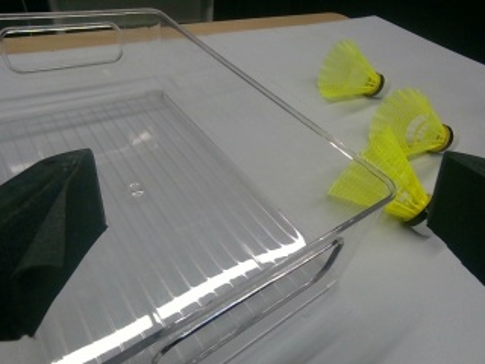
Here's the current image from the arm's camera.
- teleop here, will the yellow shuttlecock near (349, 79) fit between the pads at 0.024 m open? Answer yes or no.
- no
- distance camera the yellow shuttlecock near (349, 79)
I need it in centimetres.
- 37.3 cm
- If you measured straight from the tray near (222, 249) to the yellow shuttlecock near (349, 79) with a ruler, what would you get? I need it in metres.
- 0.265 m
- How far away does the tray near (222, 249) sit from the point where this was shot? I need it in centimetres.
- 20.4 cm
